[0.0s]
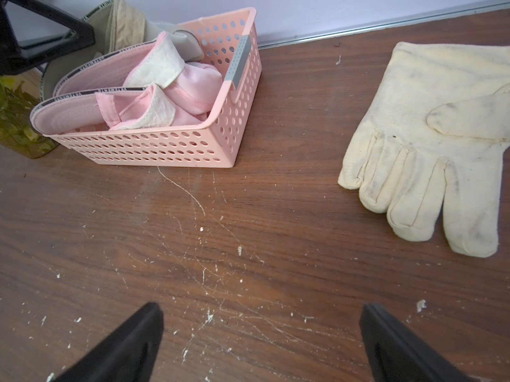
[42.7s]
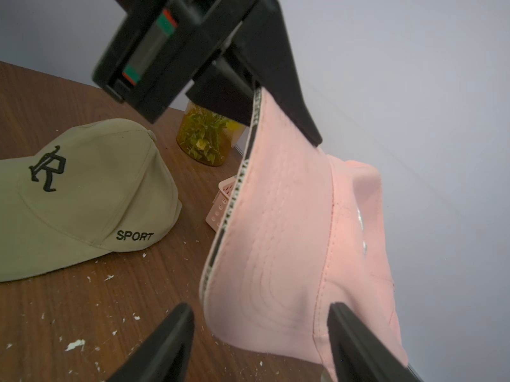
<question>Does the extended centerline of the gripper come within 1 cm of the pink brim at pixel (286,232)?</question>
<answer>No.</answer>
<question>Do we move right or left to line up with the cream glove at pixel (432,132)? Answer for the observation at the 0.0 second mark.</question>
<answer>Right.</answer>
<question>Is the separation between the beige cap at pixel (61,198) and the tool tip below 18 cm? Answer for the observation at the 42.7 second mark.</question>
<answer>No.</answer>
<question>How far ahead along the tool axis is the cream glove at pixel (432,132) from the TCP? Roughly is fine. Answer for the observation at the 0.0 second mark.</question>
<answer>17 cm.</answer>
